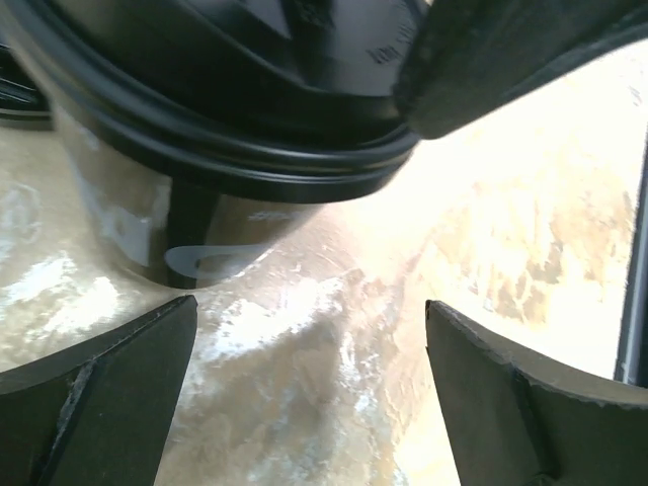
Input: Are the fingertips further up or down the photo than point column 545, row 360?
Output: up
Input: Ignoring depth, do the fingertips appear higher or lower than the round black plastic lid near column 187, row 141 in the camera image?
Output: lower
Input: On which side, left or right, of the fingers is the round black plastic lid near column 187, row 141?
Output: left
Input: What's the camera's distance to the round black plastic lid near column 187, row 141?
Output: 2.2 inches
